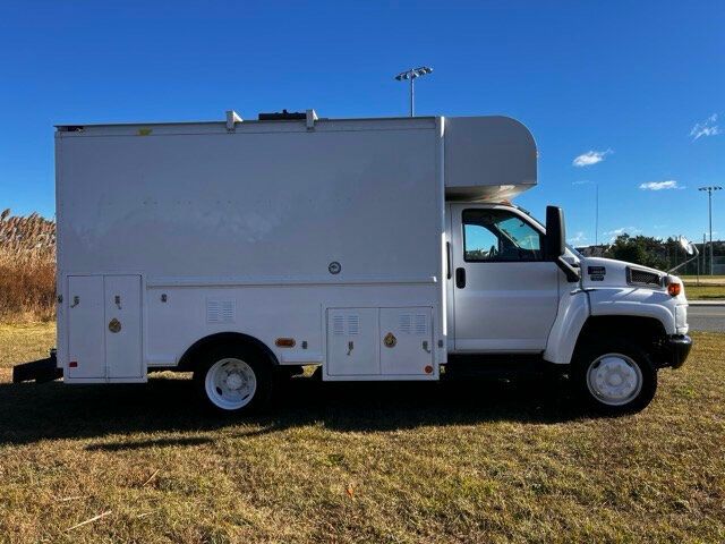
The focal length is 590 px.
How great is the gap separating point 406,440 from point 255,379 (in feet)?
5.33

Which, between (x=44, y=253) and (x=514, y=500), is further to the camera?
(x=44, y=253)

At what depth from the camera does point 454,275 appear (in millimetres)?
5895

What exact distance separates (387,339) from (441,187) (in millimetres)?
1539

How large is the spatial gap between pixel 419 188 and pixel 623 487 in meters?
3.05

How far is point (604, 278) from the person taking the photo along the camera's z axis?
584 centimetres

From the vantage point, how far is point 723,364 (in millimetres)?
8156

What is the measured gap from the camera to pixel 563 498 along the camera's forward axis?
382 cm

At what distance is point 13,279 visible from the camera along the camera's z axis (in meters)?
13.8

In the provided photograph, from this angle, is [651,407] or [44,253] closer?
[651,407]

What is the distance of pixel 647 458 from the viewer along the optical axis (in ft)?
14.7

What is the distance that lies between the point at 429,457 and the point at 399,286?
1677 millimetres

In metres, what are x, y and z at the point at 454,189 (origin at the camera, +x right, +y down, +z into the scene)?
(0.93, -0.82, 5.88)

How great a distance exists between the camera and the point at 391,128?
18.4 ft

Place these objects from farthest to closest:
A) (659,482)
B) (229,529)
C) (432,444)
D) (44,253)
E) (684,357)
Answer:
(44,253) → (684,357) → (432,444) → (659,482) → (229,529)

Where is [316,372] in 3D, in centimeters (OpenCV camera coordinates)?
(-51, 111, 647)

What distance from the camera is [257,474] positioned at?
426 cm

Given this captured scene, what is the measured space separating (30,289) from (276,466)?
12351 mm

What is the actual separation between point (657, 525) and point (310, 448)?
256 cm

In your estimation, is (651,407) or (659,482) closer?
(659,482)

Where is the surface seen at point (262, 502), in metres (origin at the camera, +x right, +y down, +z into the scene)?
(-0.65, 1.50, 3.81)

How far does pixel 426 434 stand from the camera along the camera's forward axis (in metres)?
5.16

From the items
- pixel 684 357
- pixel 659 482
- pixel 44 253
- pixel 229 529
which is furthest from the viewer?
pixel 44 253
